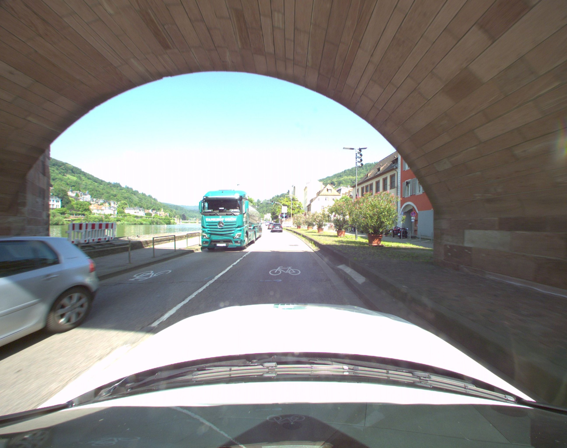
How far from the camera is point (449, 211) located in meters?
5.16

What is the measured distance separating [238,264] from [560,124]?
8.23m

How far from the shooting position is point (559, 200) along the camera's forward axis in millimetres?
3059

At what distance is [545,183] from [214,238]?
39.9 ft

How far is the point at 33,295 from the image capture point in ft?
8.96

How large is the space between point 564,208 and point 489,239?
4.11ft

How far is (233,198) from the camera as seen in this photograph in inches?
491

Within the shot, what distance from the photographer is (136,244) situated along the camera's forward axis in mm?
11898

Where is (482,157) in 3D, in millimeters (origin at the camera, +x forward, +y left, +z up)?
(3781, -3467, 1144)

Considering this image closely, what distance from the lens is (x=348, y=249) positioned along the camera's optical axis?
29.4ft

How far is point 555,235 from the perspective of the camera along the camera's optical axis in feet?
10.3

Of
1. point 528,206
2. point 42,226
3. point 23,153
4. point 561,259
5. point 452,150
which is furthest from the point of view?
point 42,226

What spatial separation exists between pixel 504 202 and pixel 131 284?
864 centimetres

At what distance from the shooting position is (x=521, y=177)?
337 cm

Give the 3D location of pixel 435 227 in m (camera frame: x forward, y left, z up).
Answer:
(5.66, -3.96, -0.12)

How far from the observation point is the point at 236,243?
12276mm

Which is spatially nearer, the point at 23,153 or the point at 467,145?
the point at 467,145

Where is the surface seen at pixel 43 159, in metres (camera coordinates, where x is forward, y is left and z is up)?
(5.87, 6.74, 1.73)

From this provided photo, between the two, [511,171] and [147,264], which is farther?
[147,264]

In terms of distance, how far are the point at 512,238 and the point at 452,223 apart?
1.40 m

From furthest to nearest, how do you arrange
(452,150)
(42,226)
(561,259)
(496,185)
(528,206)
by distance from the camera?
(42,226)
(452,150)
(496,185)
(528,206)
(561,259)

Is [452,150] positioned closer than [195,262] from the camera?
Yes

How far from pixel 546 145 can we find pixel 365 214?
26.9 ft
